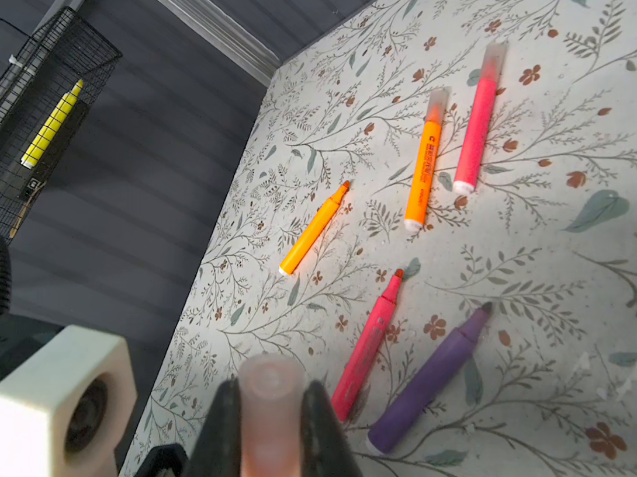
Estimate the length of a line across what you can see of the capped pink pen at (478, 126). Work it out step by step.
Real size ≈ 13.6 cm
Edge pixels: (462, 195), (499, 42)
Size in pixels = √((499 - 462)² + (195 - 42)²) = 157 px
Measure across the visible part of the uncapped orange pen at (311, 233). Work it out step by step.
Real size ≈ 11.8 cm
Edge pixels: (284, 273), (347, 181)
Size in pixels = √((347 - 284)² + (273 - 181)²) = 112 px
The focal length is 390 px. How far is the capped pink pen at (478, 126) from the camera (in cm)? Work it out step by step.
Distance = focal length × real size / size in pixels = 390 × 13.6 / 157 = 33.8 cm
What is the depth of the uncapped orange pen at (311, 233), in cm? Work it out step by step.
Distance = focal length × real size / size in pixels = 390 × 11.8 / 112 = 41.1 cm
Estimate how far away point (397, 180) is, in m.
0.378
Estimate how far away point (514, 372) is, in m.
0.229
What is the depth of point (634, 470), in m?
0.175
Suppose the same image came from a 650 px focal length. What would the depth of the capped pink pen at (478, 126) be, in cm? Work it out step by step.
Distance = focal length × real size / size in pixels = 650 × 13.6 / 157 = 56.3 cm
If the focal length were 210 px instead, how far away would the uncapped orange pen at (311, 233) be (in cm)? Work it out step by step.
Distance = focal length × real size / size in pixels = 210 × 11.8 / 112 = 22.1 cm
